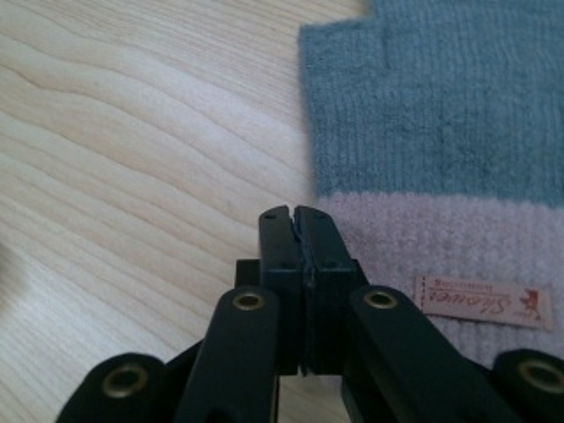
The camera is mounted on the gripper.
[request] how long the small label at (x=485, y=302) in real life
(Unit: m)
[reply] 0.030
